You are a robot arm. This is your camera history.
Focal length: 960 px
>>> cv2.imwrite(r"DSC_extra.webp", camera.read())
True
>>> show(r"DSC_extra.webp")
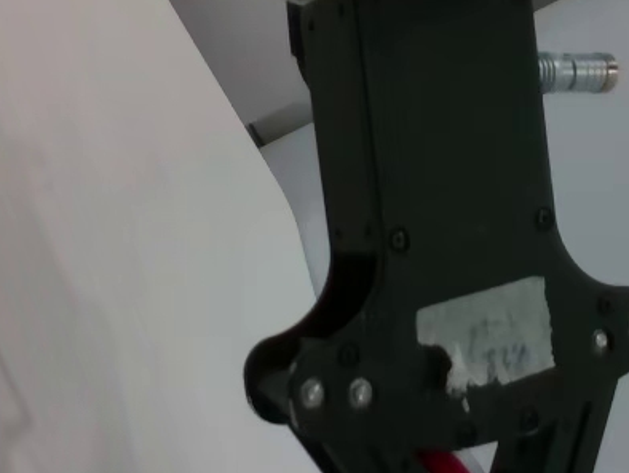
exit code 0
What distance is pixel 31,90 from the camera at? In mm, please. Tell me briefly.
From the lens, pixel 31,90 is about 396 millimeters away.

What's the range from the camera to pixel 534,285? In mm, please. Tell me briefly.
The distance from the camera to pixel 534,285 is 181 millimeters.

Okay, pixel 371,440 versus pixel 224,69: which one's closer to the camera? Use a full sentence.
In this photo, of pixel 371,440 and pixel 224,69, the one closer to the camera is pixel 371,440.

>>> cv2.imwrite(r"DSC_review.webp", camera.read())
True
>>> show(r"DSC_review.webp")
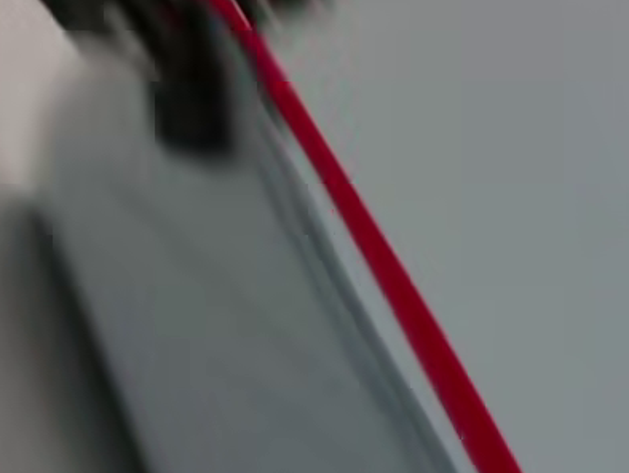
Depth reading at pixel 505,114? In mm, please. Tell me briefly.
Looking through the camera, pixel 505,114 is about 434 millimeters away.

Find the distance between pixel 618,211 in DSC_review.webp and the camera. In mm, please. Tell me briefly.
Pixel 618,211 in DSC_review.webp is at a depth of 400 millimeters.

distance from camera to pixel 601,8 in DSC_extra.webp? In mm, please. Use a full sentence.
As far as I can tell, pixel 601,8 in DSC_extra.webp is 1006 millimeters from the camera.

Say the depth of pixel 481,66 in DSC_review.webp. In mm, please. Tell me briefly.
The camera depth at pixel 481,66 in DSC_review.webp is 451 millimeters.

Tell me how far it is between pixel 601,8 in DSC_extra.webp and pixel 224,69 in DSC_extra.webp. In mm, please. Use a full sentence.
Pixel 601,8 in DSC_extra.webp and pixel 224,69 in DSC_extra.webp sit about 396 millimeters from each other.

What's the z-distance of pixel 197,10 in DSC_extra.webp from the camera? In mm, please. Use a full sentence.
From where the picture was taken, pixel 197,10 in DSC_extra.webp is about 938 millimeters away.

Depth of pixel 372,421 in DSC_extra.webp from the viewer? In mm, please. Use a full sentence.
Pixel 372,421 in DSC_extra.webp appears at a camera distance of 168 millimeters.

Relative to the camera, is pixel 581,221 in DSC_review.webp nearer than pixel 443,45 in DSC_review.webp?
yes

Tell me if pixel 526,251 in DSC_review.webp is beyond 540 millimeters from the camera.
no

